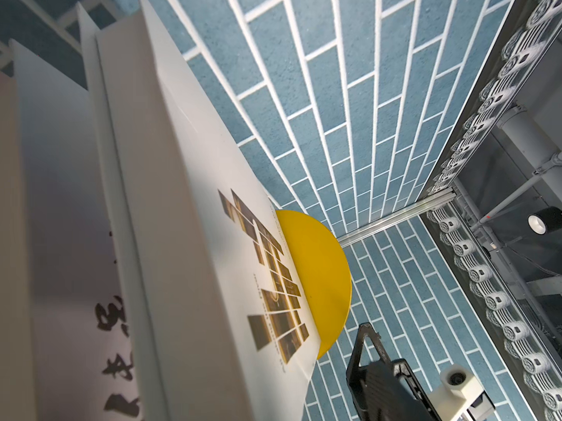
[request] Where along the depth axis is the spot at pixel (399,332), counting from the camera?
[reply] 30.7 inches.
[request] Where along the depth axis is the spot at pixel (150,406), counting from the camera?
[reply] 2.1 inches.
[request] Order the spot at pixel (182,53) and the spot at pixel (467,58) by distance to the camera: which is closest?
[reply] The spot at pixel (182,53).
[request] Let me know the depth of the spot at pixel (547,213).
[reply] 77.9 inches.
